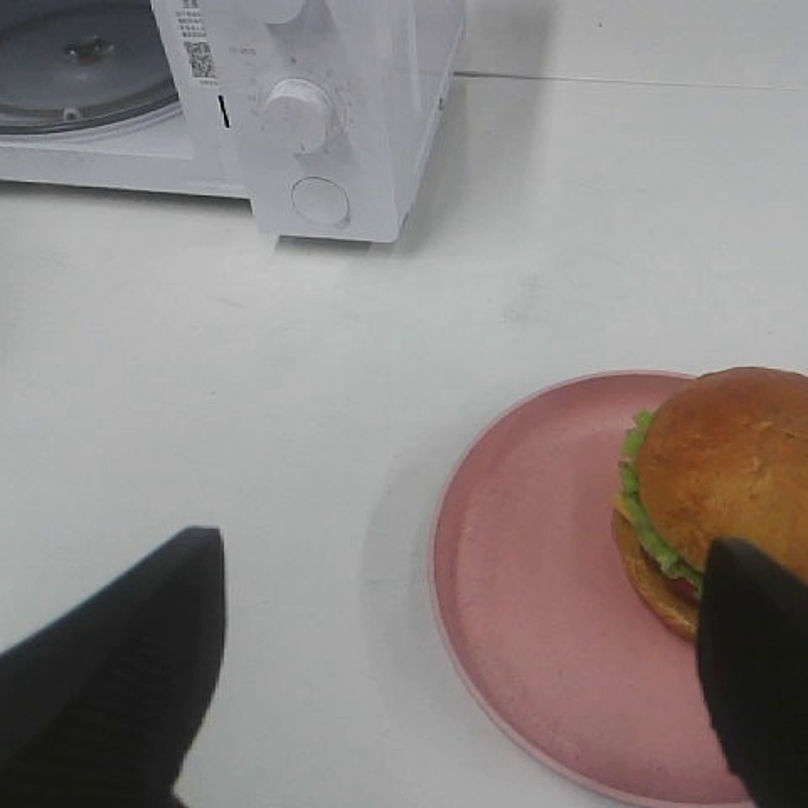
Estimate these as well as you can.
- Fingertips to the burger @ 766,482, what's the distance?
1. 8 inches 2. 5 inches
- 1
- what is distance of the pink plate @ 520,574 to the camera
1. 28 inches 2. 8 inches 3. 15 inches
- 3
- How far apart sideways are the gripper tips and the pink plate @ 520,574, and in what direction?
1. right 1 inch 2. left 1 inch
- 1
